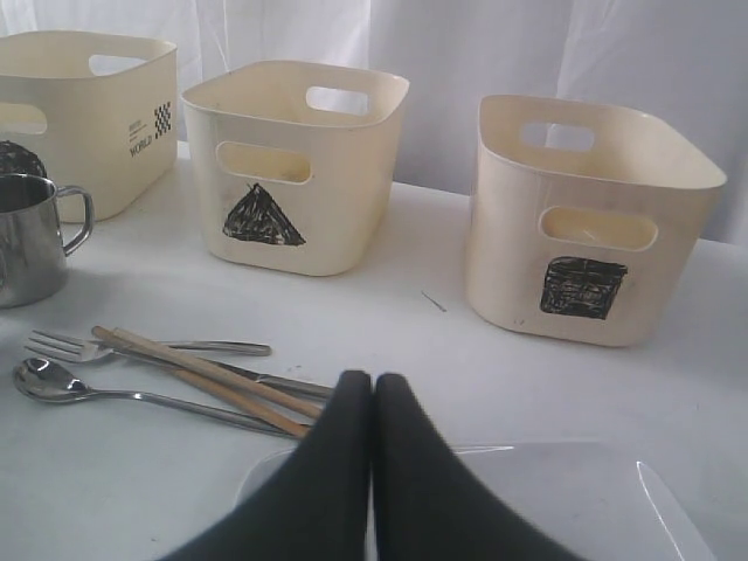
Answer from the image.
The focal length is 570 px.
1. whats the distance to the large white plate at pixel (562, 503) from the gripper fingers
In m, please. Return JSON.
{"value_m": 0.257}
